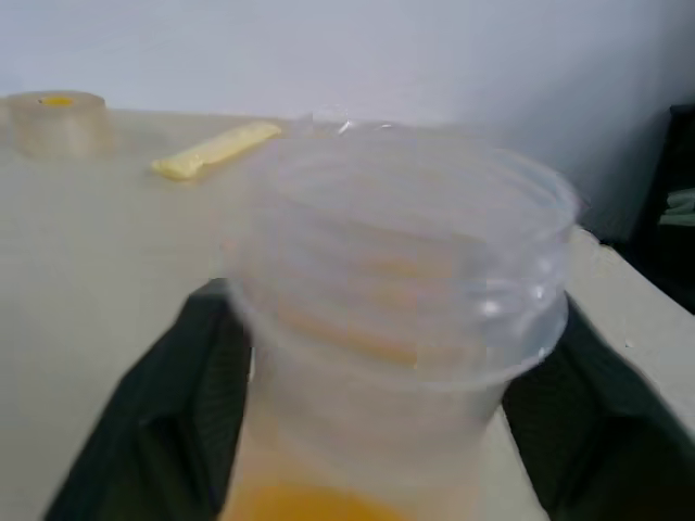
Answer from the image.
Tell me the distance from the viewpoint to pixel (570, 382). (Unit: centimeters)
About 6.6 centimetres
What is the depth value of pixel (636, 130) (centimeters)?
About 82.3 centimetres
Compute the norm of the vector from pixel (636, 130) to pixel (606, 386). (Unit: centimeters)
About 96.9 centimetres
